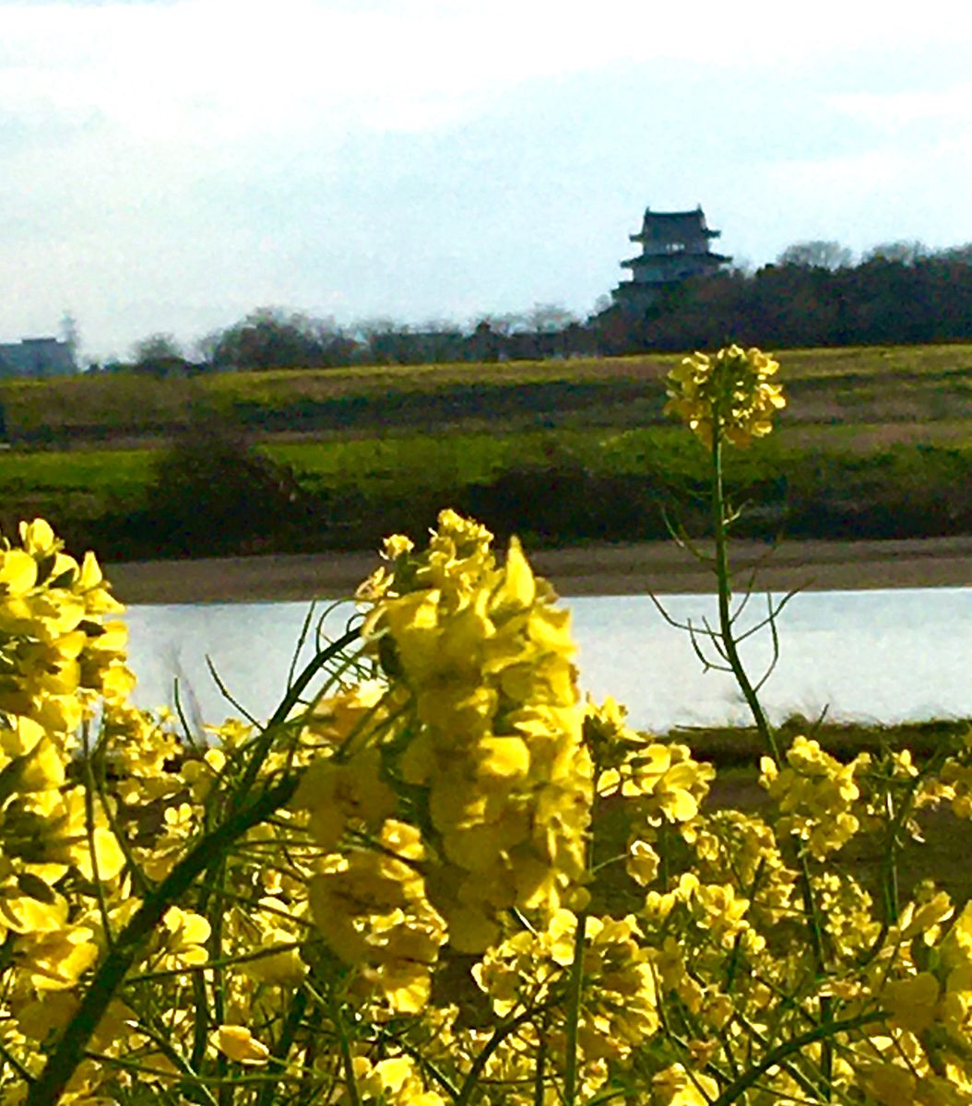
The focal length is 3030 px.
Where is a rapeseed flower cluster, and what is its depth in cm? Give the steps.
Location: (727, 394)
Edges: (669, 394), (783, 396)
Span in pixels = sqrt((783 - 669)^2 + (396 - 394)^2) = 114 px
Actual span: about 5.3 cm
Distance = focal length * actual span / span in pixels = 3030 * 5.3 / 114 = 140.9 cm
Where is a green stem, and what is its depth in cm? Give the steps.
Location: (725, 602)
Edges: (716, 419), (778, 764)
Span in pixels = sqrt((778 - 716)^2 + (764 - 419)^2) = 351 px
Actual span: about 15.9 cm
Distance = focal length * actual span / span in pixels = 3030 * 15.9 / 351 = 137.3 cm
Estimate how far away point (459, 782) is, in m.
1.24
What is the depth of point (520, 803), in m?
1.24
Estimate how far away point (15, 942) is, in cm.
125.7
